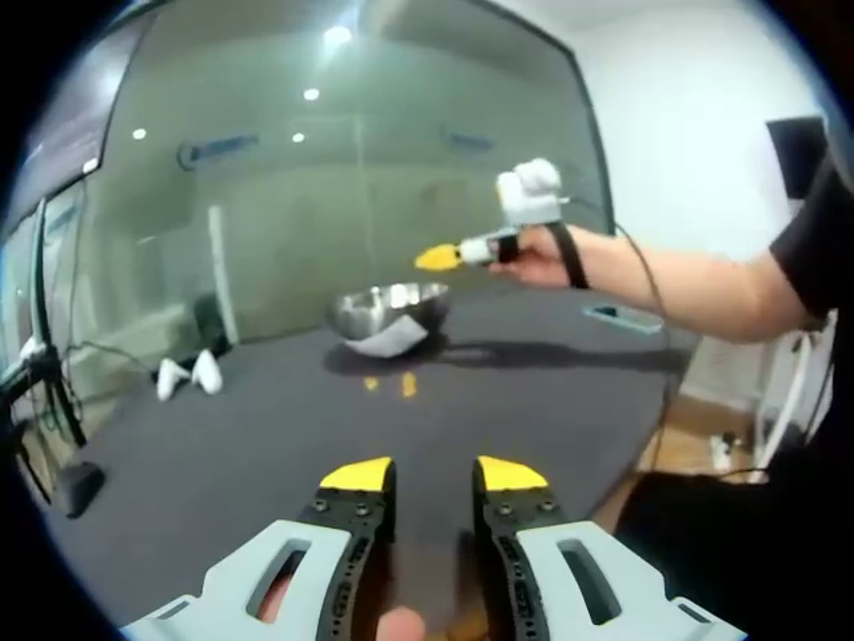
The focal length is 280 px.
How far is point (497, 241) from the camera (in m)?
0.301
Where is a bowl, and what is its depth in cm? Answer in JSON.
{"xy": [380, 321], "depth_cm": 34.5}
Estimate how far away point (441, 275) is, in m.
0.859
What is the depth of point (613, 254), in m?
0.254
